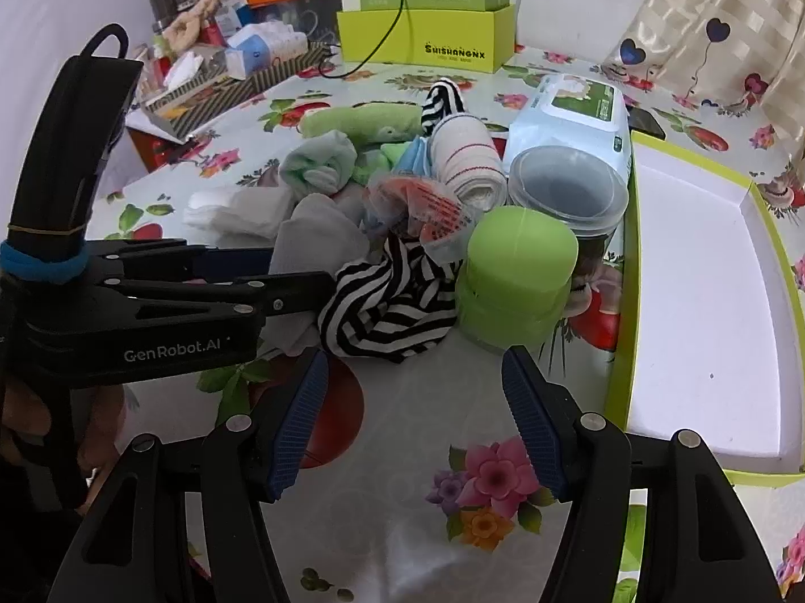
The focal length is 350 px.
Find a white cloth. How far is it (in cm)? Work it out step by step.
Location: (320, 164)
Edges: (292, 188), (351, 142)
Size in the image = sqrt((351 - 292)^2 + (188 - 142)^2) = 75 px
Physical size ≈ 5.8 cm
Distance from the camera = focal length * physical size / size in the image = 350 * 5.8 / 75 = 27.1 cm
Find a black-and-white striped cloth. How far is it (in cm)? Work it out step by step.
Location: (392, 311)
Edges: (336, 280), (449, 329)
Size in the image = sqrt((449 - 336)^2 + (329 - 280)^2) = 123 px
Physical size ≈ 6.4 cm
Distance from the camera = focal length * physical size / size in the image = 350 * 6.4 / 123 = 18.2 cm
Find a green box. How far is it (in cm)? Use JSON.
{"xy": [458, 39], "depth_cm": 42.7}
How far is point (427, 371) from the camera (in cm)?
17.4
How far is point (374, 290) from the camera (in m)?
0.164
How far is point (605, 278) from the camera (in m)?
0.202
